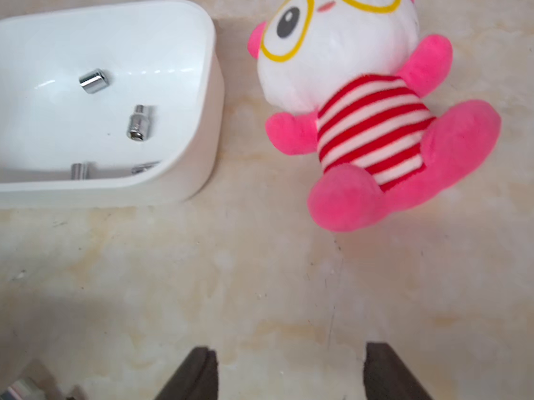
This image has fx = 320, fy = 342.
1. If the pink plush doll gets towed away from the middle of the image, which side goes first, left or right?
right
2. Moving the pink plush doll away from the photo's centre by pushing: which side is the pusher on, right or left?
left
